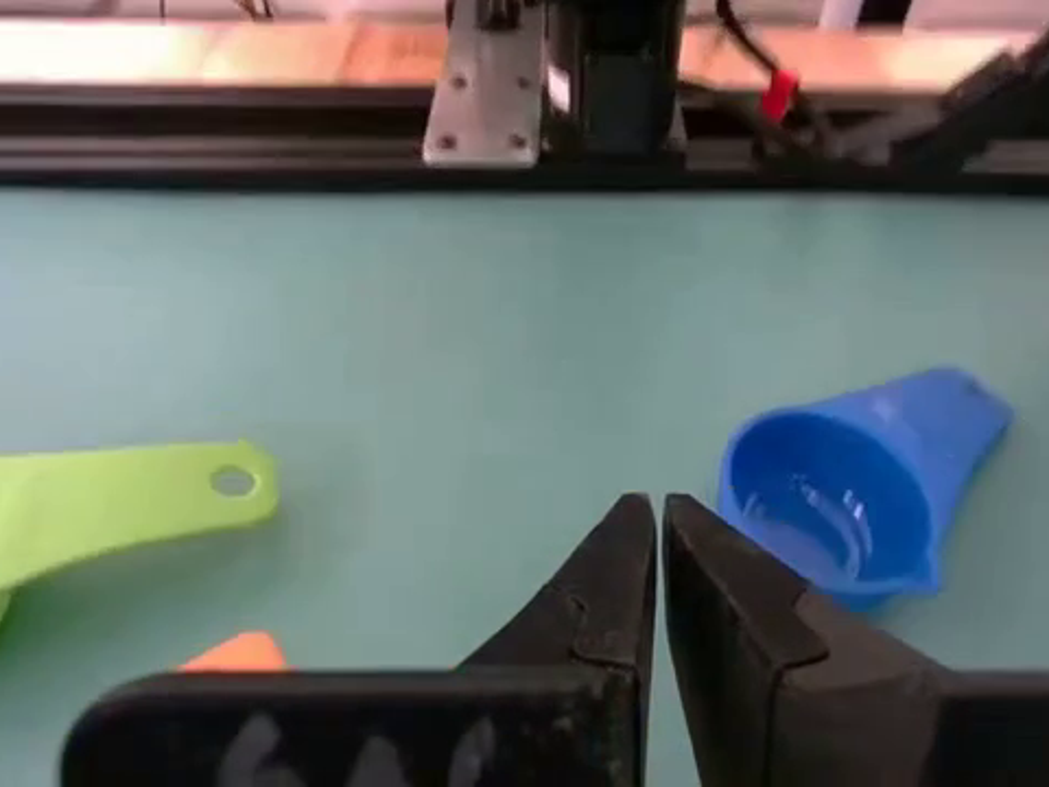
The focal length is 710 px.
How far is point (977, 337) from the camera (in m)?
0.273
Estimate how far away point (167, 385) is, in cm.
24.3
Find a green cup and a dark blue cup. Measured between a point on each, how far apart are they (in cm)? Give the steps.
Green cup: pixel (20, 525), depth ≈ 17.4 cm
Dark blue cup: pixel (851, 492), depth ≈ 21.1 cm
Gap in the image plane ≈ 21.9 cm
Depth gap = 21.1 - 17.4 = 3.7 cm
Total distance = sqrt(gap in the image plane^2 + depth gap^2) = sqrt(21.9^2 + 3.7^2) = 22.2 cm
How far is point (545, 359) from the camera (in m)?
0.256
